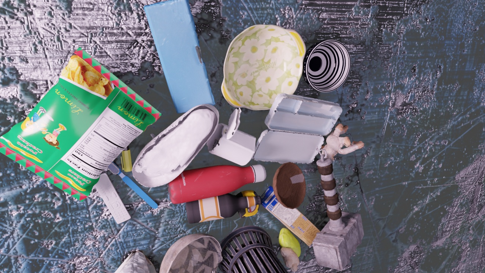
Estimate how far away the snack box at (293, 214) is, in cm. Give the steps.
Edges: (263, 193), (314, 238)
Actual span across the view ≈ 18.5 cm
Apparent span = √((314 − 263)² + (238 − 193)²) = 68 px
Focal length ≈ 350 px
Depth = focal length × actual span ÷ apparent span = 350 × 18.5 ÷ 68 = 95.2 cm
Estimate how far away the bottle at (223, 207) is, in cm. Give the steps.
Edges: (186, 212), (260, 202)
Actual span across the view ≈ 18.3 cm
Apparent span = √((260 − 186)² + (212 − 202)²) = 75 px
Depth = focal length × actual span ÷ apparent span = 350 × 18.3 ÷ 75 = 85.4 cm
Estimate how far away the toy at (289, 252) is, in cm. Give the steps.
Edges: (287, 228), (294, 271)
Actual span across the view ≈ 12.1 cm
Apparent span = √((294 − 287)² + (271 − 228)²) = 44 px
Depth = focal length × actual span ÷ apparent span = 350 × 12.1 ÷ 44 = 96.2 cm
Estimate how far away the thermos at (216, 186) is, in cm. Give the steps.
Edges: (168, 190), (265, 170)
Actual span across the view ≈ 23.9 cm
Apparent span = √((265 − 168)² + (190 − 170)²) = 99 px
Depth = focal length × actual span ÷ apparent span = 350 × 23.9 ÷ 99 = 84.5 cm
